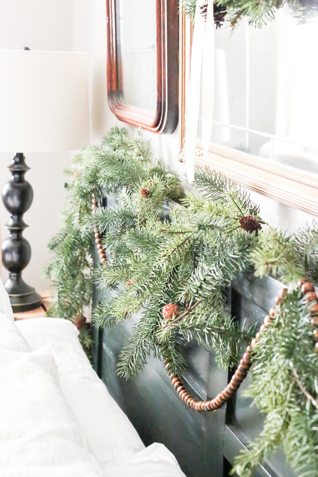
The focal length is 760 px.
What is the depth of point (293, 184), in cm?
174.9
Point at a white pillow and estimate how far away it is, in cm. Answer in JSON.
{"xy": [84, 389], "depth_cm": 209.9}
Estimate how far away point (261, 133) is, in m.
1.855
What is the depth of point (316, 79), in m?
1.679
